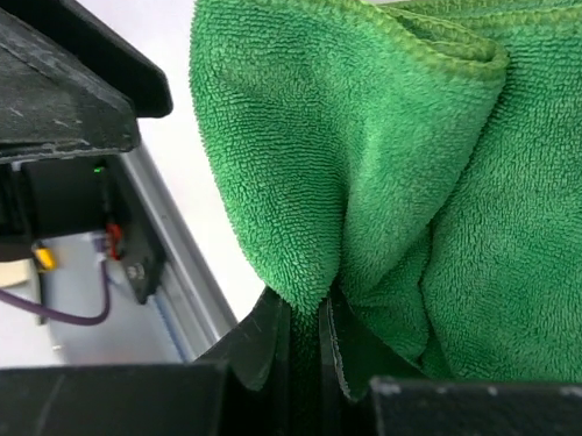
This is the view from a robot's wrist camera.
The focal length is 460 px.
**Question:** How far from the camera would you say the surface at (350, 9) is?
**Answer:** 4.0 in

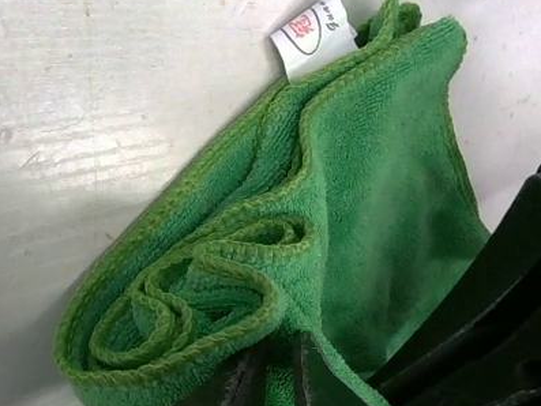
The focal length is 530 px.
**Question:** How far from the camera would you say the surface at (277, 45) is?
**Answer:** 6.3 in

